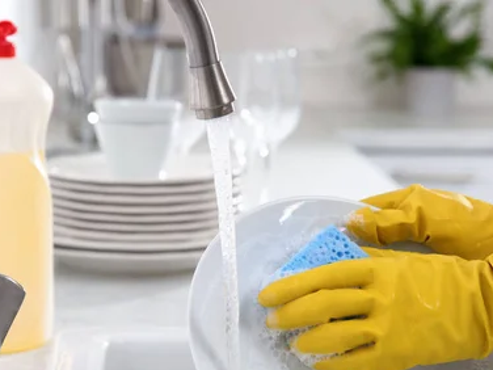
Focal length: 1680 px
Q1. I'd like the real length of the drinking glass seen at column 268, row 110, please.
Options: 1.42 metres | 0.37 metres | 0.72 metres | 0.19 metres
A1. 0.19 metres

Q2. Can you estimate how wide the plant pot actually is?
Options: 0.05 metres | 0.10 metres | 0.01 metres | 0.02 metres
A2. 0.10 metres

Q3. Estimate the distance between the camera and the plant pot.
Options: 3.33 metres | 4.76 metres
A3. 3.33 metres

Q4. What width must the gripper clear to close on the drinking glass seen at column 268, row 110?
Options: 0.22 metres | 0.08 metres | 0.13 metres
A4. 0.08 metres

